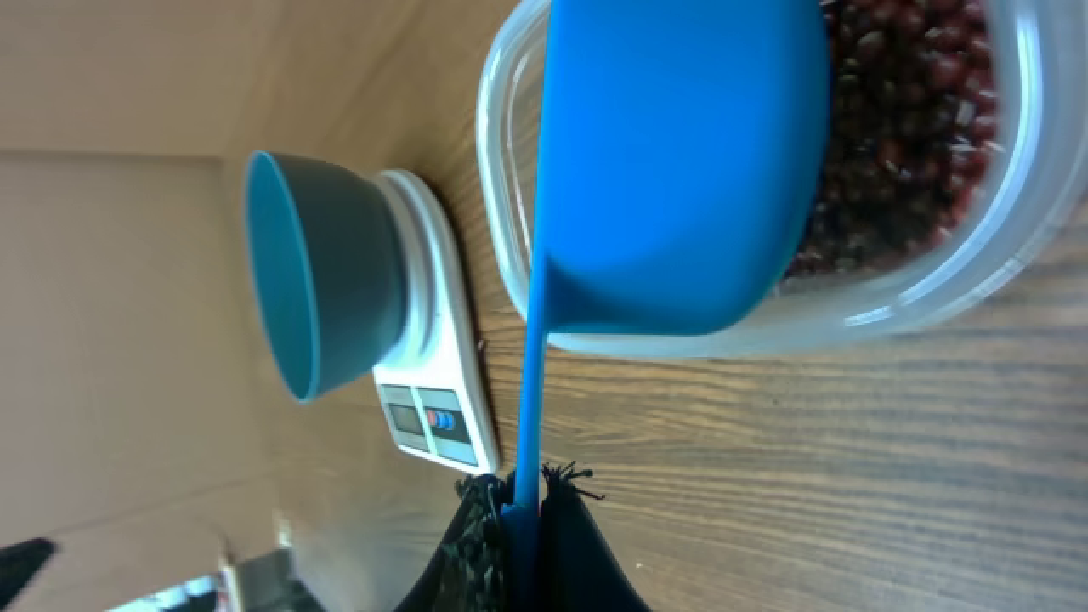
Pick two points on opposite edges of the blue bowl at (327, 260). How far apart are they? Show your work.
Actual size ≈ 13.8 cm
Opposite edges: (304, 159), (351, 380)
Size in the image = √((351 − 304)² + (380 − 159)²) = 226 px
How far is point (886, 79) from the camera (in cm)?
12.6
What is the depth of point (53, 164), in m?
0.959
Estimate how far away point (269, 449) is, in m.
1.070
